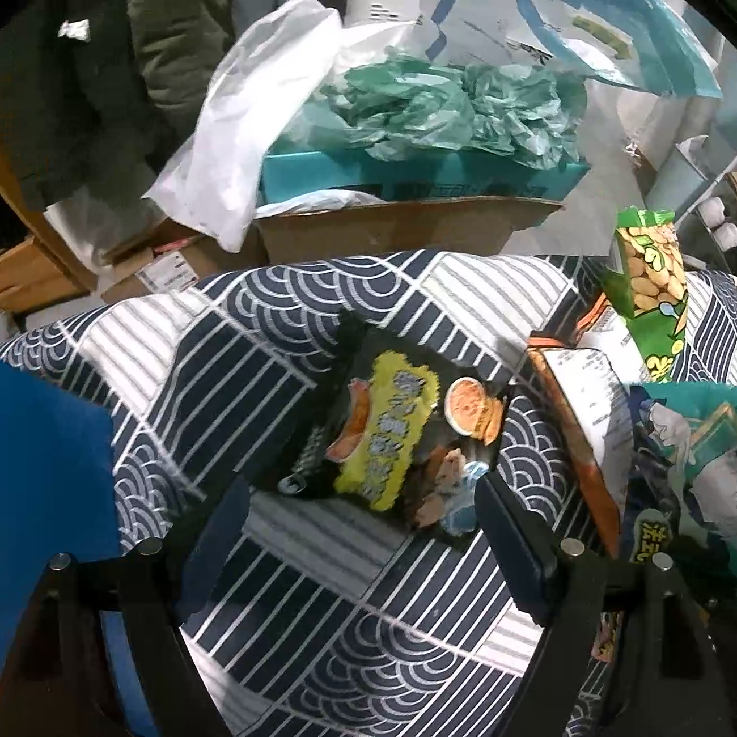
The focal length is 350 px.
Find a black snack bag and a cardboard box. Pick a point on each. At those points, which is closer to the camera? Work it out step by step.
Black snack bag: pixel (398, 431), depth ≈ 13.8 cm
Cardboard box: pixel (477, 226), depth ≈ 34.2 cm
Depths: 13.8 < 34.2
Closer: black snack bag
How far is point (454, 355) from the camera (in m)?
0.17
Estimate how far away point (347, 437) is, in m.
0.13
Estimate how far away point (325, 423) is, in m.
0.13
